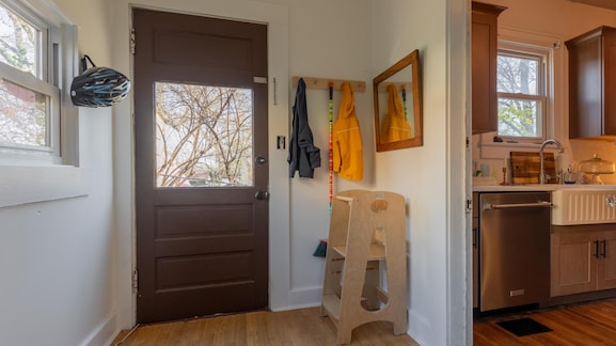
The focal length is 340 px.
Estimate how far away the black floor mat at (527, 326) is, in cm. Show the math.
Endpoints: (496, 323), (552, 330)
Real span ≈ 38.3 cm
Span in pixels = √((552 - 496)² + (330 - 323)²) = 56 px
Distance from the camera = focal length · real span / span in pixels = 340 · 38.3 / 56 = 232.5 cm
